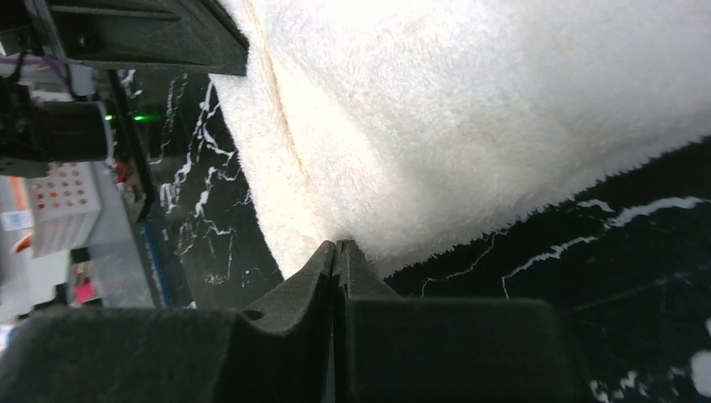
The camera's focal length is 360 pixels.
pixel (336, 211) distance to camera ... 14 centimetres.
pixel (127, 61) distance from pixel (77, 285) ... 82 centimetres.
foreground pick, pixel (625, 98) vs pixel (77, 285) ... Pixel (625, 98).
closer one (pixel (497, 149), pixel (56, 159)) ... Pixel (497, 149).
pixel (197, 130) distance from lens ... 26 centimetres.
